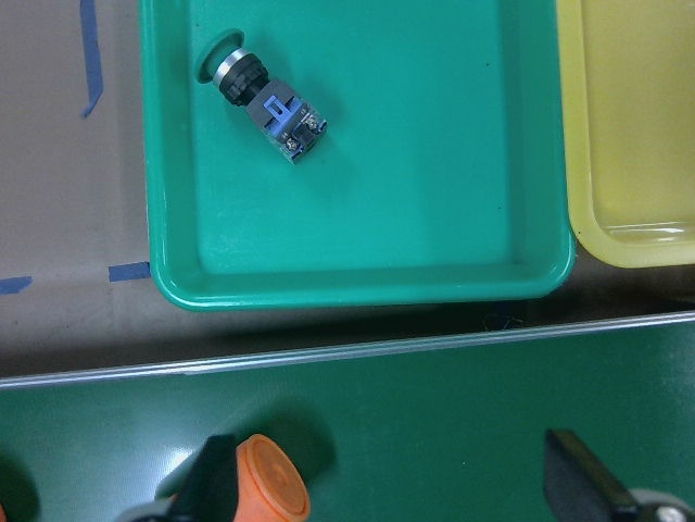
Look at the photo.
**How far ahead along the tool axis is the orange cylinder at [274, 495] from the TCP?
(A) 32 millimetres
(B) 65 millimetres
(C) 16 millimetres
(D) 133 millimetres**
B

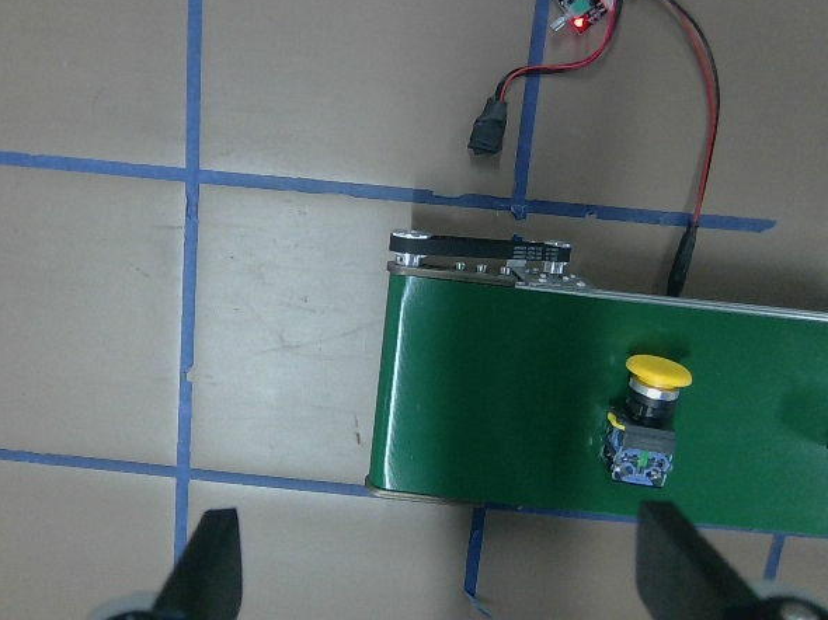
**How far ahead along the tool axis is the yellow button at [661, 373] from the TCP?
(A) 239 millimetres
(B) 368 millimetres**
A

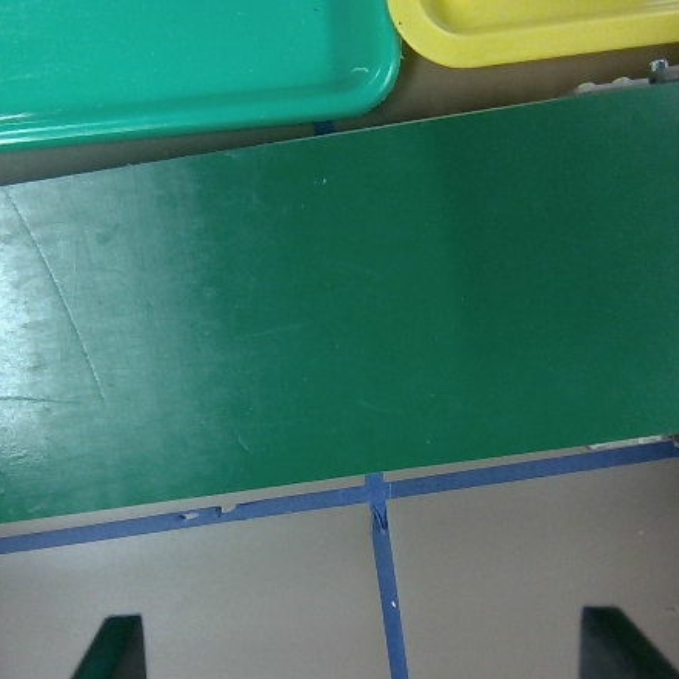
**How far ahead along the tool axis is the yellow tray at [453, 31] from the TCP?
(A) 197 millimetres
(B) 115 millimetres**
A

